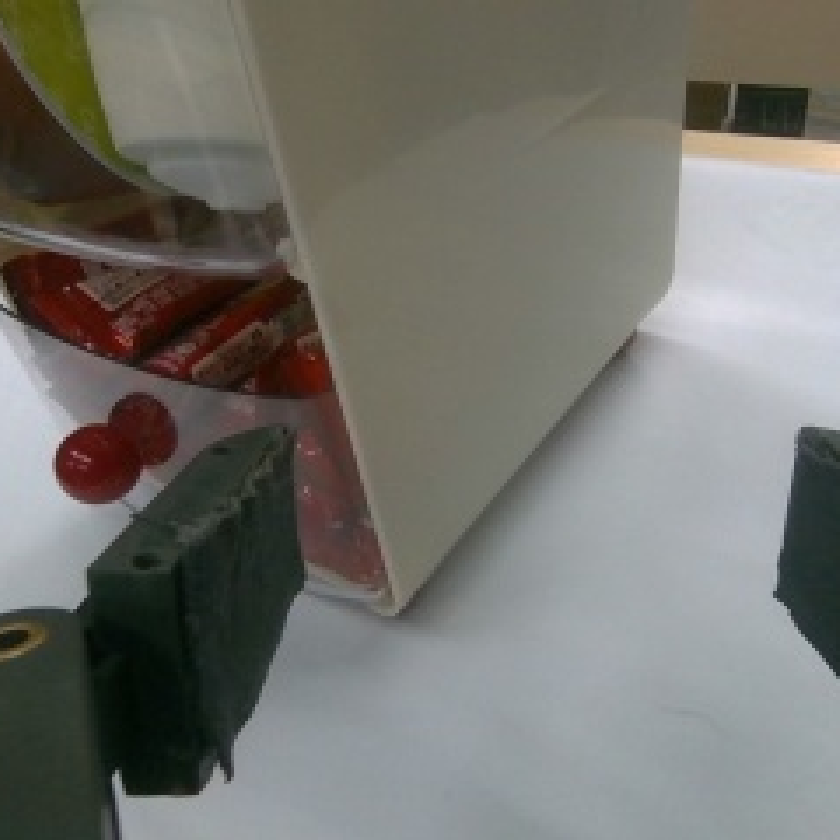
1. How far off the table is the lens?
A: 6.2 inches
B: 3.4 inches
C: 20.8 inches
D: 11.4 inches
A
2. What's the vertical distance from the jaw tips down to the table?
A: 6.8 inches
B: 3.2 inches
B
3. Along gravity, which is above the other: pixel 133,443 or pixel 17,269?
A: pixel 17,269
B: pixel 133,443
A
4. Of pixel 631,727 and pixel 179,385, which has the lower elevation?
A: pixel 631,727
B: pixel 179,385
A
